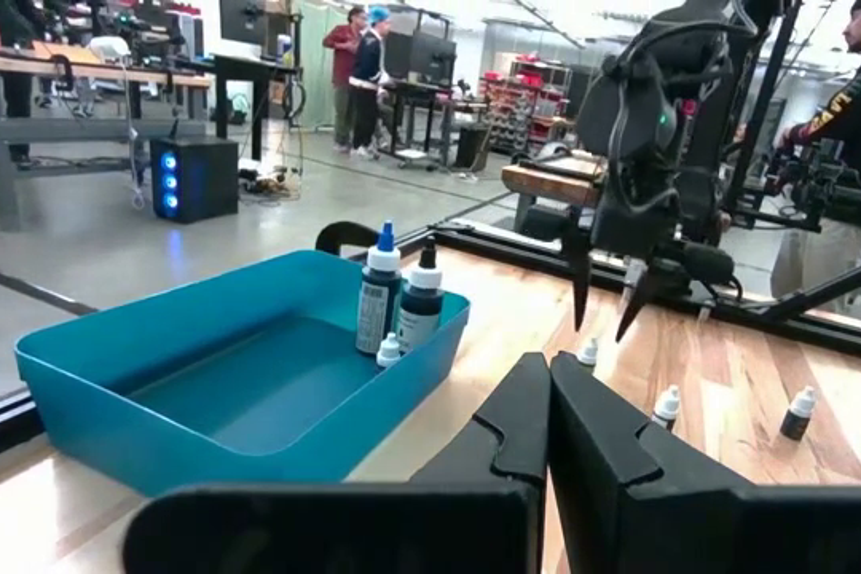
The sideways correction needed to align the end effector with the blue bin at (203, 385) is 24.1 centimetres to the left.
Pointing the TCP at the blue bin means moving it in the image down.
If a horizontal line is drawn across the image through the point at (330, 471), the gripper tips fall above it.
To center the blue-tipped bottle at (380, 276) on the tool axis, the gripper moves 12.0 centimetres to the left and 8.5 centimetres down.
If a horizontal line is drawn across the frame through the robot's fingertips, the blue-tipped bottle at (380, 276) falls above it.
